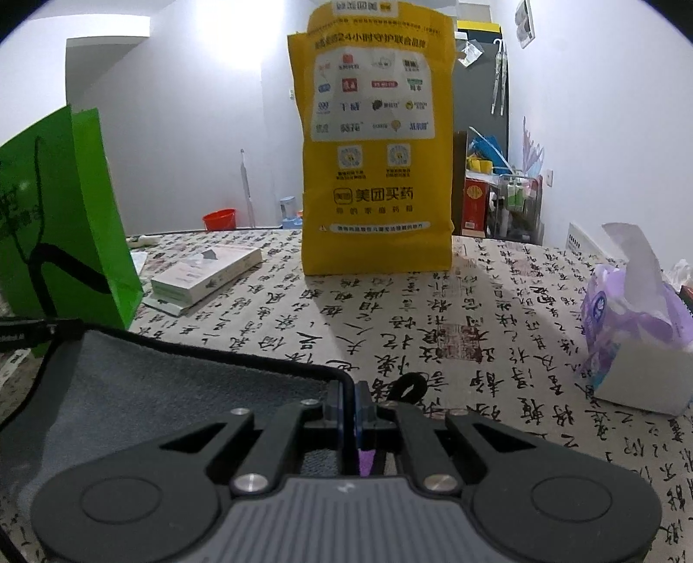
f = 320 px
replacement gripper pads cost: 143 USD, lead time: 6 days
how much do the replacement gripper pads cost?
143 USD
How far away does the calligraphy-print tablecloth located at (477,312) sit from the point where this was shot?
About 298 mm
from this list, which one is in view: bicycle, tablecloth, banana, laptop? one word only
Tablecloth
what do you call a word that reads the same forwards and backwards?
A palindrome
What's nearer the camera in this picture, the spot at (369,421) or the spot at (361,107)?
The spot at (369,421)
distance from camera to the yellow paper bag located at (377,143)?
About 274 mm
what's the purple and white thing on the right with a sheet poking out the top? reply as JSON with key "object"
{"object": "pack of tissues"}
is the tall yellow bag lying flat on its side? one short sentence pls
No, the yellow bag is standing upright.
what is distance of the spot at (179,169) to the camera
About 2606 mm
